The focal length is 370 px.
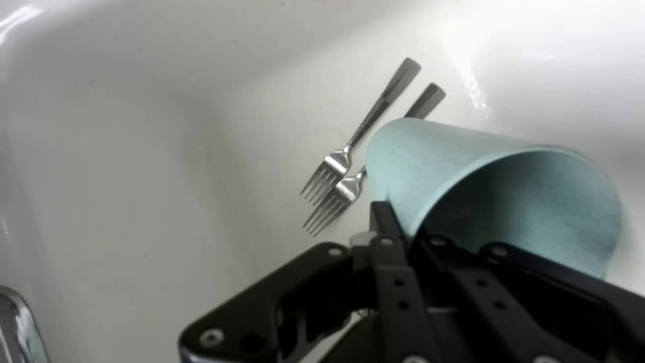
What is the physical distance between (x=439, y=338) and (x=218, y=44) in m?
0.321

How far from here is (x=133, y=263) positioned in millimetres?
302

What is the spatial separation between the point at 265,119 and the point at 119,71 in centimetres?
15.3

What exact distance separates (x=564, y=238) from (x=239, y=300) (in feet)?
0.499

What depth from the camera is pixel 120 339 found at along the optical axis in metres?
0.260

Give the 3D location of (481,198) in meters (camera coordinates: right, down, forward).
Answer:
(0.089, 0.008, 0.212)

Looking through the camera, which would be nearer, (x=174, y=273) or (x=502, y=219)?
(x=502, y=219)

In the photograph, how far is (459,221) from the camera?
0.724ft

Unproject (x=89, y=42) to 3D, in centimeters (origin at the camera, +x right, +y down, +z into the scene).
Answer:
(-17.5, -10.5, 27.4)

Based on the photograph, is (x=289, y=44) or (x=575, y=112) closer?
(x=575, y=112)

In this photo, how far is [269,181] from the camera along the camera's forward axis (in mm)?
420

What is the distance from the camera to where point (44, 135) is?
10.76 inches

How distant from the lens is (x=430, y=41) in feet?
1.262

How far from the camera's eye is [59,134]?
0.284 metres

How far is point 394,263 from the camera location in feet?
0.364

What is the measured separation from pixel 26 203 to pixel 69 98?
3.60 inches

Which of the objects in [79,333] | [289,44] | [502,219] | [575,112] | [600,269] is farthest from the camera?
[289,44]

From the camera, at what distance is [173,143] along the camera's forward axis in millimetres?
397

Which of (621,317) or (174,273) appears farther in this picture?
(174,273)

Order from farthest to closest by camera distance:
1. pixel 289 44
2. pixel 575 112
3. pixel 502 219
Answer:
pixel 289 44 → pixel 575 112 → pixel 502 219

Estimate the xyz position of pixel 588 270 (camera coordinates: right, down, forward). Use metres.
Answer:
(0.113, 0.037, 0.159)

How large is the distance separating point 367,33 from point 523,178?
266 mm

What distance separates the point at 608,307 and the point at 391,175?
99 millimetres
